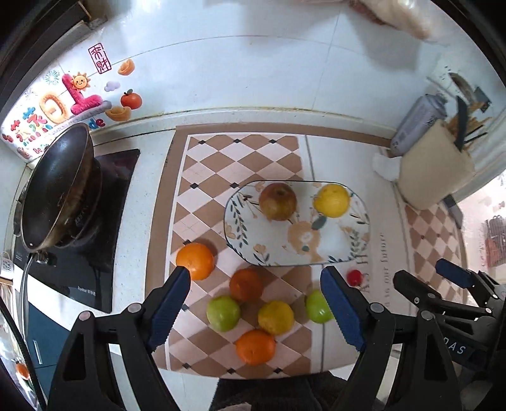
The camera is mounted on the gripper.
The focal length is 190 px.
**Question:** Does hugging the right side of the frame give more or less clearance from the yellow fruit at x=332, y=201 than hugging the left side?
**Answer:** Less

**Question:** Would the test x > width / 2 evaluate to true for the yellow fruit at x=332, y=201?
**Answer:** Yes

